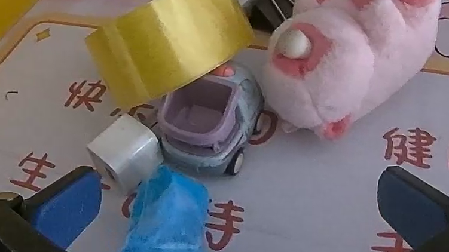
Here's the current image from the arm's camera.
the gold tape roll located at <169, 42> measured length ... 8.0 centimeters
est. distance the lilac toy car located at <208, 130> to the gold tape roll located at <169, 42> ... 4.7 centimeters
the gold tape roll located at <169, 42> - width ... 4.2 centimeters
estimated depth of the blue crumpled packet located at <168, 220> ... 17.5 centimeters
